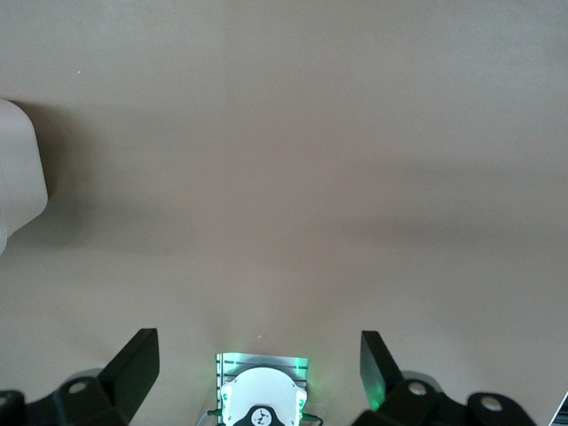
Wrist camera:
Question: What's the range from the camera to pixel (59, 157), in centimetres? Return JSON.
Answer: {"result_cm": 56.0}

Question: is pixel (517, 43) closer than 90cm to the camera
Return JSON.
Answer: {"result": true}

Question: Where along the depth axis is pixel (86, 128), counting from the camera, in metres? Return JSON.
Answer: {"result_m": 0.542}

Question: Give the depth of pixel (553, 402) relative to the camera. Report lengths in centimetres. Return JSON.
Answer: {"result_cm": 74.9}

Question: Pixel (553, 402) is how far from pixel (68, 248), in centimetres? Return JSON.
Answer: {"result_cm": 105.2}

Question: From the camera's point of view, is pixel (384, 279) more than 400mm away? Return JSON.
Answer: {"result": true}

